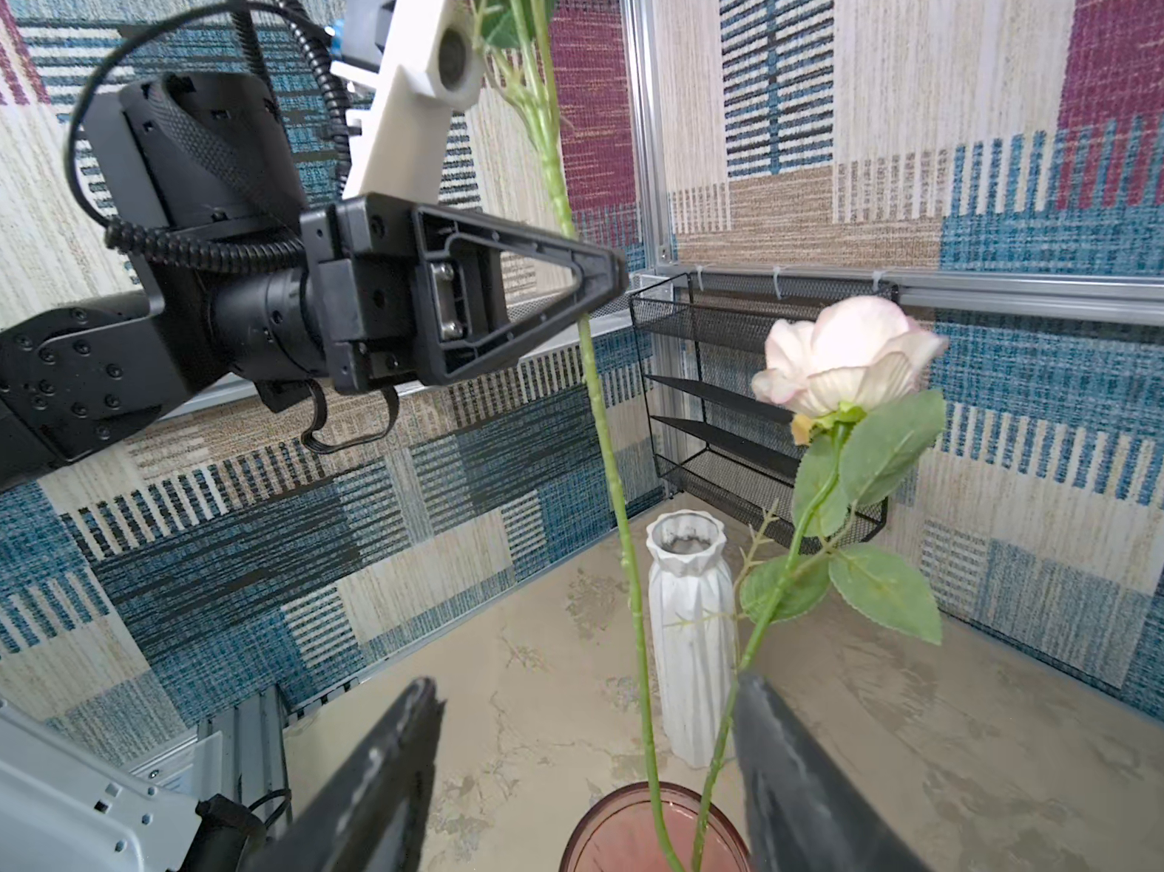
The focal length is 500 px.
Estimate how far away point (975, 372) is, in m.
0.54
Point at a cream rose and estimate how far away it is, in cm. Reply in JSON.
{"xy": [846, 357], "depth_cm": 24.5}
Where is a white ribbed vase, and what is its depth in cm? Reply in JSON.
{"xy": [692, 627], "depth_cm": 43.0}
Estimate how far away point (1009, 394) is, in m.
0.52
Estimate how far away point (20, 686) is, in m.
0.54
